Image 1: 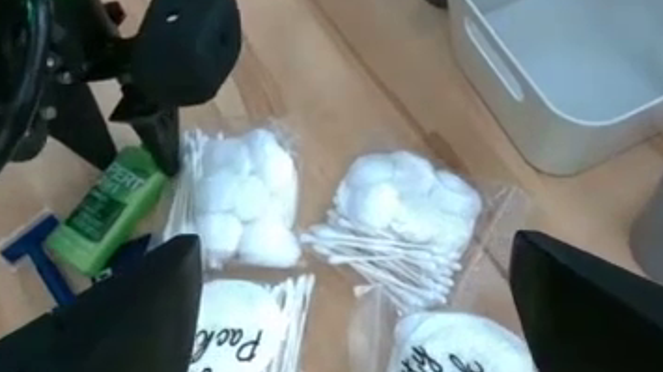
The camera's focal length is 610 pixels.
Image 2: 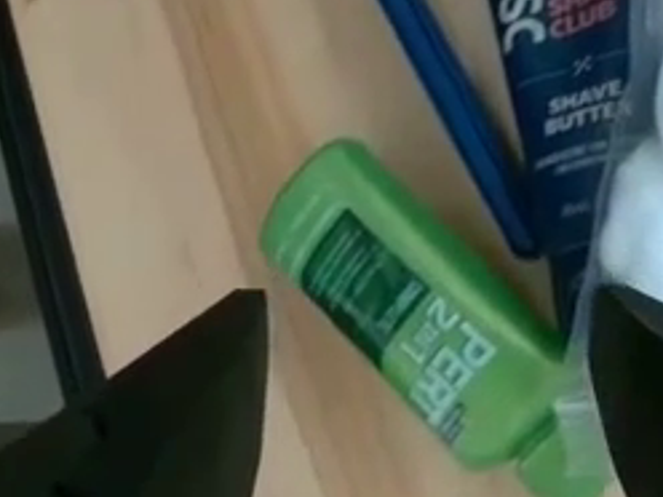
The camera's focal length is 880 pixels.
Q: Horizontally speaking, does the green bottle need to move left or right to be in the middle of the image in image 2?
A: Left
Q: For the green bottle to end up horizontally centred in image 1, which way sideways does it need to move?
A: Right
